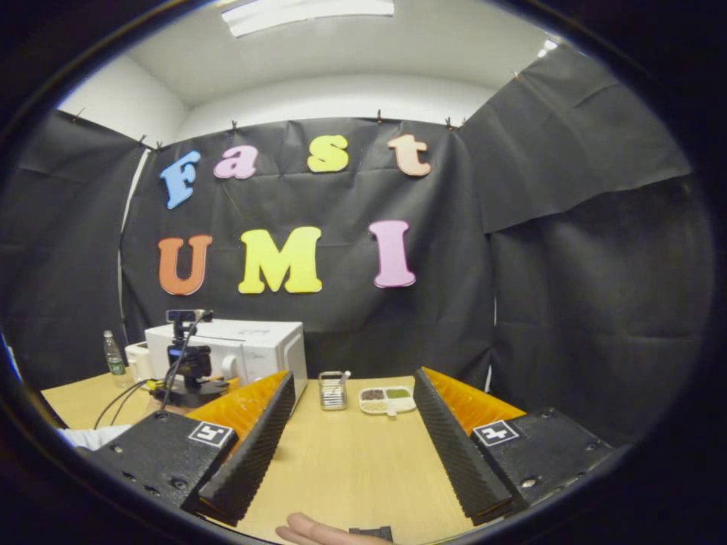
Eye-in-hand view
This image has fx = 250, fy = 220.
[request] Of the point at (176, 420) and the point at (512, 344), which has the smaller depth?
[reply] Looking at the point at (176, 420) and the point at (512, 344), the camera sits closer to the point at (176, 420).
[request] How far away does the point at (368, 112) sit from the point where this was shot?
[reply] The distance from the camera to the point at (368, 112) is 114.6 centimeters.
[request] Give me the depth of the point at (441, 331).
[reply] The distance between the lens and the point at (441, 331) is 95.8 centimeters.
[request] Less than 67 centimeters between the lens and the point at (444, 135)?
[reply] No.
[request] From the camera, how far is the point at (451, 191)?
[reply] The depth of the point at (451, 191) is 103.5 centimeters.
[request] Give me the depth of the point at (451, 215).
[reply] Along the camera's viewing axis, the point at (451, 215) is 102.1 centimeters out.
